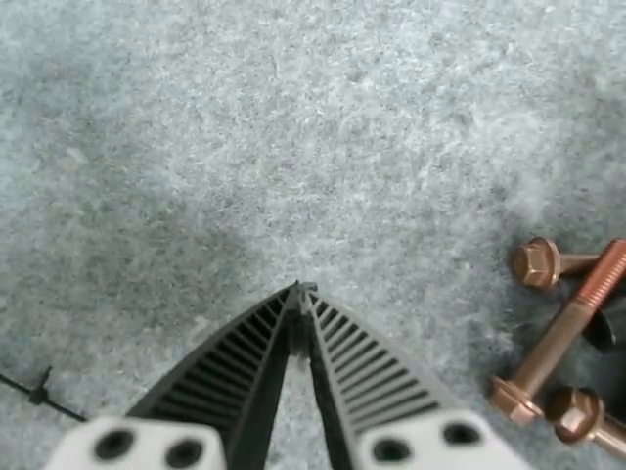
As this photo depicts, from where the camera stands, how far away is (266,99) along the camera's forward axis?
7.36 inches

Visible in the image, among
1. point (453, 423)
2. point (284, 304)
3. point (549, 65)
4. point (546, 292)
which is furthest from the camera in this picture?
point (549, 65)

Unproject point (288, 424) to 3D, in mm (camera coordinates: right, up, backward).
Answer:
(-9, -67, -157)

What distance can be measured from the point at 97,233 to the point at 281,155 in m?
0.079

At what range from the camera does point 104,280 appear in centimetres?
16.9

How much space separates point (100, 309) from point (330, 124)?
0.116 meters

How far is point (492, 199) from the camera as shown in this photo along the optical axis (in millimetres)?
176

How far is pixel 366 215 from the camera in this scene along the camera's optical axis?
0.572ft

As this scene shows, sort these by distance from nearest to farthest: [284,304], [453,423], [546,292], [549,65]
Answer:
[453,423]
[284,304]
[546,292]
[549,65]

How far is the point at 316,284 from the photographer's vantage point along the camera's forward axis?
0.543 ft

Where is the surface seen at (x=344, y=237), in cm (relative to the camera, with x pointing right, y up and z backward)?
(1.3, -0.1, -17.3)

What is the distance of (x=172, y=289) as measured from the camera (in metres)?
0.168

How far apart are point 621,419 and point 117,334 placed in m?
0.179

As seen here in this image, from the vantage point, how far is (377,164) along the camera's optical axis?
0.179 metres

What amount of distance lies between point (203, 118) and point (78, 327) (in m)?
0.095

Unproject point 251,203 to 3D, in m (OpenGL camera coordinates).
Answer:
(-0.024, 0.013, -0.176)

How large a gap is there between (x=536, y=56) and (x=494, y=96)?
0.091 ft

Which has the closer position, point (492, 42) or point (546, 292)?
point (546, 292)

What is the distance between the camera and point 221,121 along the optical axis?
0.185 metres

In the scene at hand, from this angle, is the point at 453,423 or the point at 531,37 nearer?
the point at 453,423

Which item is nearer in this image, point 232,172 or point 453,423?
point 453,423

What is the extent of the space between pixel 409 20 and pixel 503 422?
16.8cm

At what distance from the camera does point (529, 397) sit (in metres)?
0.148
